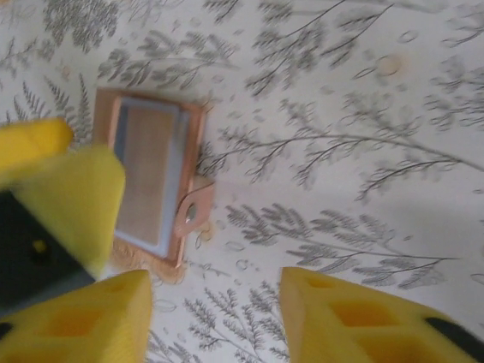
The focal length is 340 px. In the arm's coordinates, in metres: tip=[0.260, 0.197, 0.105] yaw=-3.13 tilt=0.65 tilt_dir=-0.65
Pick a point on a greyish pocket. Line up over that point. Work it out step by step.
Greyish pocket: pixel (146, 179)
Spot straight below the gripper: (307, 215)
Offset right in the image ≈ -0.101 m
Offset up in the image ≈ 0.015 m
Image right, in the arm's axes = (cos(yaw), sin(yaw)) = (cos(-3.13), sin(-3.13)) = (-1.000, -0.012)
Image up, in the arm's axes = (-sin(yaw), cos(yaw)) = (0.012, -1.000)
Move = offset right · image right + offset up · image up = -0.101 · (-1.000, -0.012) + 0.015 · (0.012, -1.000) = (0.101, -0.014) m
New position = tip + move = (0.260, 0.197) + (0.101, -0.014) = (0.361, 0.183) m
Length of the move = √(0.101² + (-0.014)²) = 0.102 m
Lined up already (within 0.02 m)? 0.102 ≥ 0.02, so no
